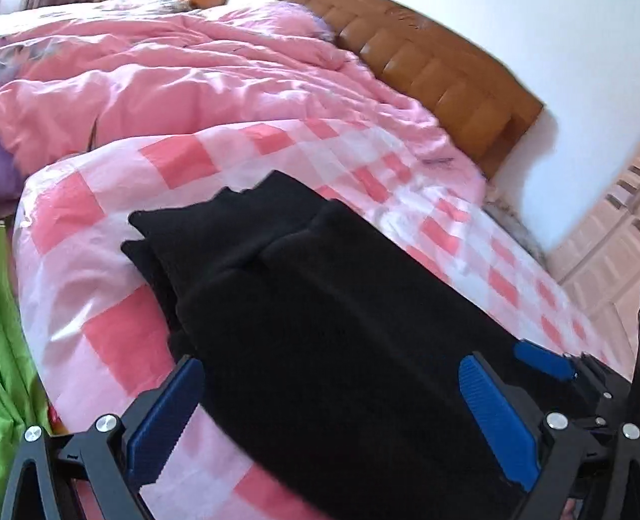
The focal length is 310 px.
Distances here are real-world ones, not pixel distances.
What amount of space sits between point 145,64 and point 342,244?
0.56 meters

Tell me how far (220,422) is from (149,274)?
88 millimetres

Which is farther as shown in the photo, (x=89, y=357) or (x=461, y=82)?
(x=461, y=82)

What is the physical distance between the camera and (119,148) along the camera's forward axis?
212 mm

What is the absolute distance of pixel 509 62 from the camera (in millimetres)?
1219

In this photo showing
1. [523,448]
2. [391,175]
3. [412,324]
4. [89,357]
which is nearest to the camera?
[523,448]

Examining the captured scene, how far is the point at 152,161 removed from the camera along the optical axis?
0.22 metres

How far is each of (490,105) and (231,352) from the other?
5.554 ft

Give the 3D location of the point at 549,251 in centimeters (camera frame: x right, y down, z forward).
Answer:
(141.1, -6.5, 154.5)

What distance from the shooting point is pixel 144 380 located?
0.13 m

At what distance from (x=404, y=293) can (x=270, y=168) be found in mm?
176

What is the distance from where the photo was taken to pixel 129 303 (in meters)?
0.16

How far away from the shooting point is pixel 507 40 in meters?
1.16

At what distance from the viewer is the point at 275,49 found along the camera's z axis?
88.7cm

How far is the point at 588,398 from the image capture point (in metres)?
0.14

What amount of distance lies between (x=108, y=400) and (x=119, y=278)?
0.07 meters

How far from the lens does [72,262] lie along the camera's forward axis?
0.475 ft

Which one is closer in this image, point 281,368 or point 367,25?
point 281,368

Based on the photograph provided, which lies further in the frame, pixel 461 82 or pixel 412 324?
pixel 461 82

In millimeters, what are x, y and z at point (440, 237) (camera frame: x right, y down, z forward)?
(156, -30, 383)

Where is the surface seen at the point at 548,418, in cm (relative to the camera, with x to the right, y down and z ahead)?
(6.1, 4.2, 5.8)

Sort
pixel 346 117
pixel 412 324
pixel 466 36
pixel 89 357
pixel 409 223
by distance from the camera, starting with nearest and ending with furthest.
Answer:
pixel 89 357 → pixel 412 324 → pixel 409 223 → pixel 346 117 → pixel 466 36

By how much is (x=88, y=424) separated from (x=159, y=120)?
0.38 m
